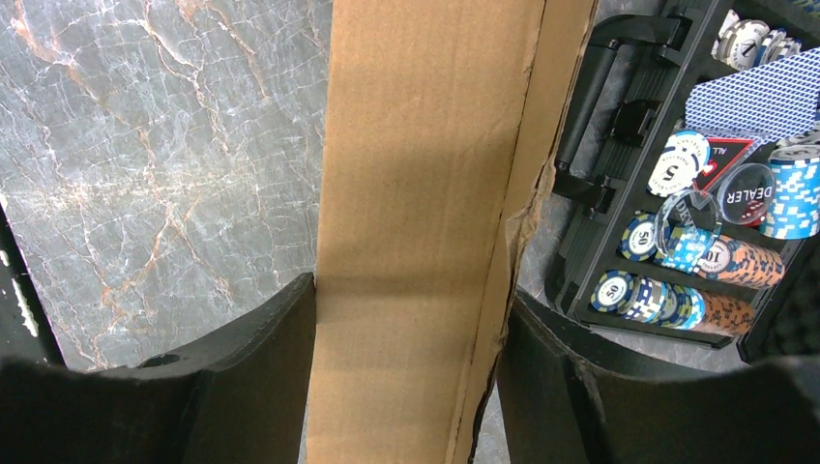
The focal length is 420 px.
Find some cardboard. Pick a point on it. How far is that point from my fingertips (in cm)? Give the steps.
Where the fingertips would meet: at (403, 280), depth ≈ 15.0 cm
Cardboard: at (436, 178), depth ≈ 13.0 cm
Ahead = object depth − fingertip depth = 13.0 − 15.0 = -2.0 cm
Right of the fingertips ≈ 1.0 cm
Down from the fingertips ≈ -3.4 cm
Total distance = √(ahead² + right² + down²) = √((-2.0)² + 1.0² + (-3.4)²) = 4.1 cm
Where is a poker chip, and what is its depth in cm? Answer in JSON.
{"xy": [636, 246], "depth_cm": 33.1}
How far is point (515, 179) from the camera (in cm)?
12.5
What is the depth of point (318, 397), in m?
0.16
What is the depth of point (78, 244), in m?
0.29
